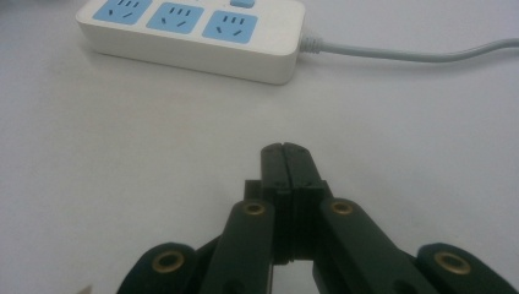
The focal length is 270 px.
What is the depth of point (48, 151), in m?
0.166
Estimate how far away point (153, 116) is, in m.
0.183
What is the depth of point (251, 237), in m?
0.061
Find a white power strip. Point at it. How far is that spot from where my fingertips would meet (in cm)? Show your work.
Where the fingertips would meet: pixel (279, 167), depth ≈ 11.2 cm
White power strip: pixel (233, 38), depth ≈ 18.6 cm
Forward = object depth - fingertip depth = 18.6 - 11.2 = 7.4 cm
Right of the fingertips ≈ -2.7 cm
Down from the fingertips ≈ -8.5 cm
Total distance = √(forward² + right² + down²) = √(7.4² + (-2.7)² + (-8.5)²) = 11.6 cm
